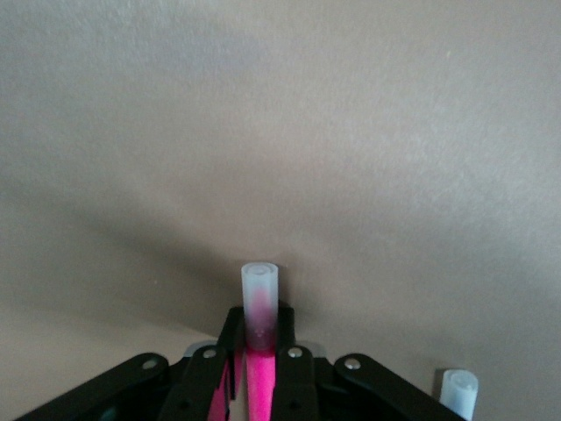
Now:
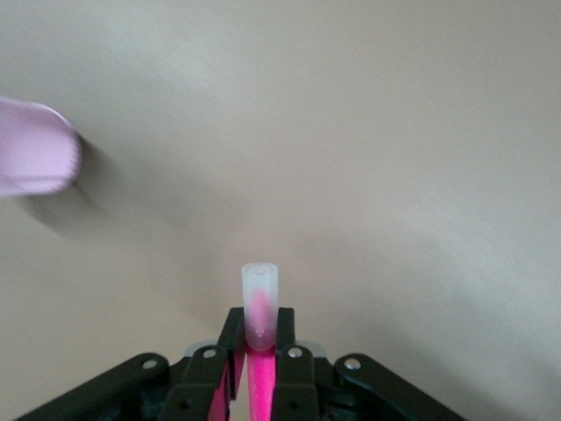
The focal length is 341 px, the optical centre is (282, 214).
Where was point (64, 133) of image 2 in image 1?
out of view
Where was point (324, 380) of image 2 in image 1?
on the gripper
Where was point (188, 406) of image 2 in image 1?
on the gripper
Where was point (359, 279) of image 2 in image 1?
[245, 66]
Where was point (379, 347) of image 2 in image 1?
[312, 229]
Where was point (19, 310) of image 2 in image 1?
out of view
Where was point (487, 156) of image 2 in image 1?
out of view
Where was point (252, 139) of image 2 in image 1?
out of view
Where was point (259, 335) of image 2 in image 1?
moved
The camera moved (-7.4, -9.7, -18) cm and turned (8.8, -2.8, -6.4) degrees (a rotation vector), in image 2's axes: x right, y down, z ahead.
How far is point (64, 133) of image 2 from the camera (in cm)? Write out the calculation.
Match in image 1: out of view, so can't triangulate
Depth by eye ≈ 29.8 cm
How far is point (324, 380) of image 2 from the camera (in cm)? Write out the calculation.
Match in image 1: it moves with the camera, so can't triangulate
Depth by eye ≈ 11.0 cm
